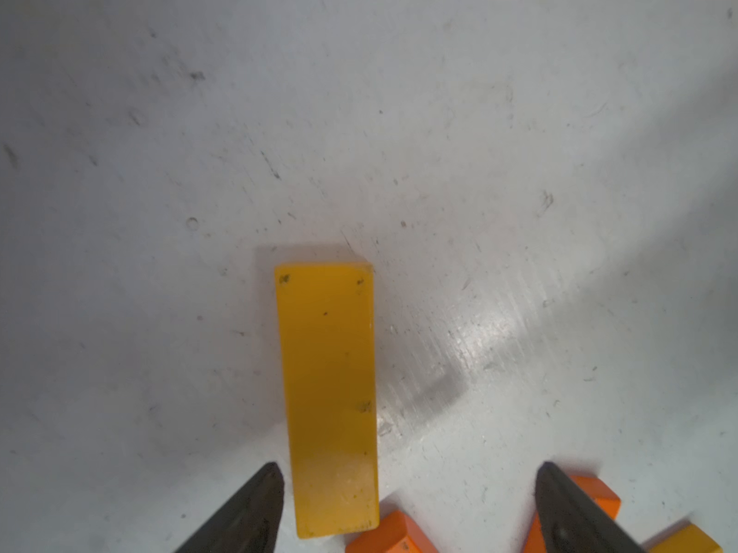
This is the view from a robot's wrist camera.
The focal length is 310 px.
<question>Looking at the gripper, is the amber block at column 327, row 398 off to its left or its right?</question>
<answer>left</answer>
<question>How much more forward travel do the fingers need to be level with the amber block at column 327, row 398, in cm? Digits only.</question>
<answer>1.4</answer>
